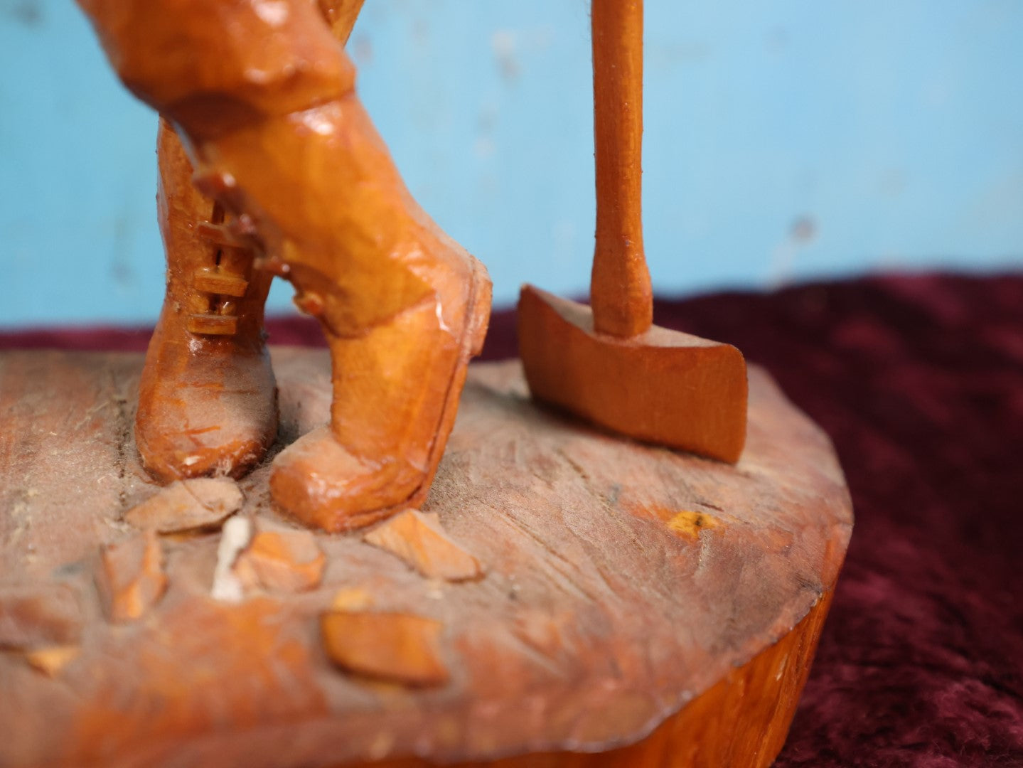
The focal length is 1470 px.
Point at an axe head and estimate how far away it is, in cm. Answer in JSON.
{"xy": [635, 377], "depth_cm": 18.0}
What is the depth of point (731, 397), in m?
0.176
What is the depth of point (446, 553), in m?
0.148
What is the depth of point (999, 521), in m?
0.231
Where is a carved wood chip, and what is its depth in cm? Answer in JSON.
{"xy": [386, 646], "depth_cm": 13.3}
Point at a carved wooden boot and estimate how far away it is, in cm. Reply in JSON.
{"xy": [202, 340], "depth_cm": 16.8}
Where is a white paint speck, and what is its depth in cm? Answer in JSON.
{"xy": [227, 558], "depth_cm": 14.1}
